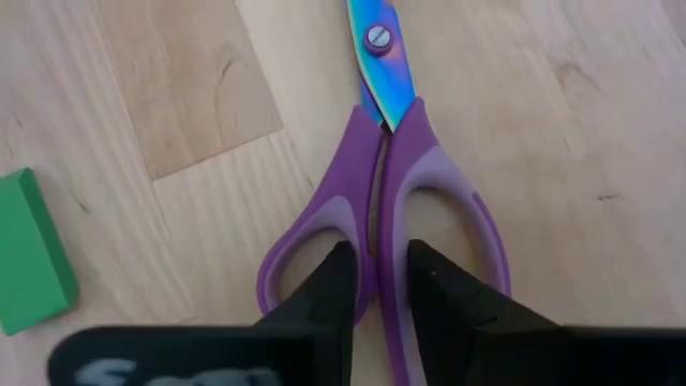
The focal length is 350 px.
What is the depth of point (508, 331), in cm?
5.5
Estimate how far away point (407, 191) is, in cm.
10.0
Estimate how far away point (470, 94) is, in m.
0.109
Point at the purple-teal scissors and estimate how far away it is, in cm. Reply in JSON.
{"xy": [420, 166], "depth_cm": 10.0}
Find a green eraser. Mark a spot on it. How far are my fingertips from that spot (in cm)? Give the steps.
Where the fingertips would meet: at (377, 252), depth ≈ 10.9 cm
Green eraser: at (39, 287), depth ≈ 9.8 cm
Ahead = object depth − fingertip depth = 9.8 − 10.9 = -1.1 cm
Right of the fingertips ≈ -9.7 cm
Down from the fingertips ≈ 0.8 cm
Distance = √(ahead² + right² + down²) = √((-1.1)² + (-9.7)² + 0.8²) = 9.8 cm
